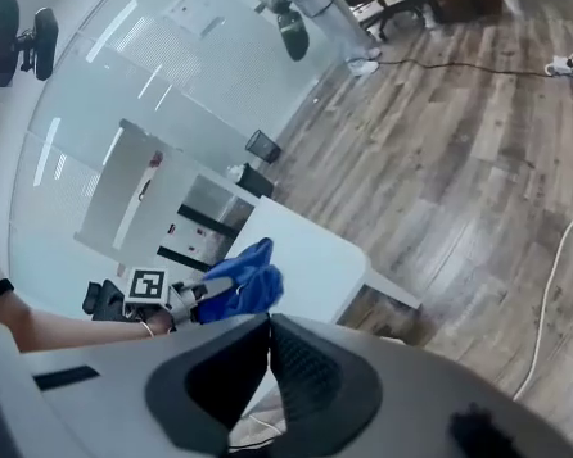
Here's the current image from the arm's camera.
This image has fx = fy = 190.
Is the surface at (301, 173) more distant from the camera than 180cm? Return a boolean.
False
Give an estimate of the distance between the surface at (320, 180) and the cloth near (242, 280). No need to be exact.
87cm.
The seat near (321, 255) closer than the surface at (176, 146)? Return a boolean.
True
